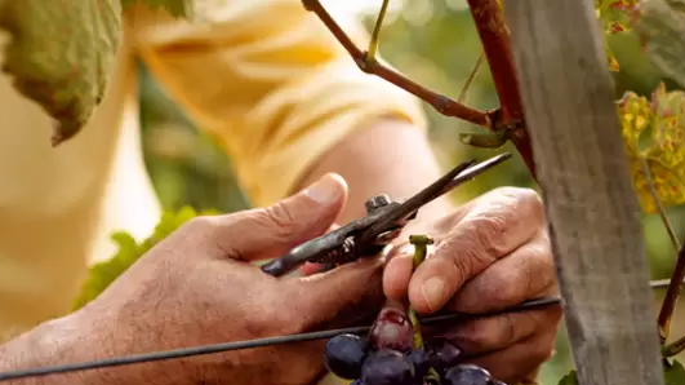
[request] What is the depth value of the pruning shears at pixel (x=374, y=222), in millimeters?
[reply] roughly 833 mm
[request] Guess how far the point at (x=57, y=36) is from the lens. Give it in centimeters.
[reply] roughly 65.3 cm
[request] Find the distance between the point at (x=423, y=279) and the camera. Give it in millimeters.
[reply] roughly 837 mm
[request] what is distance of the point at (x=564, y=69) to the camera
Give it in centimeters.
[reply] roughly 62.8 cm
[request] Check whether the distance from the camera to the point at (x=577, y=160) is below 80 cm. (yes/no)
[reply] yes
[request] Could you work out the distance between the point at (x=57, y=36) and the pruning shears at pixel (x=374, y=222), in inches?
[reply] roughly 9.2 in
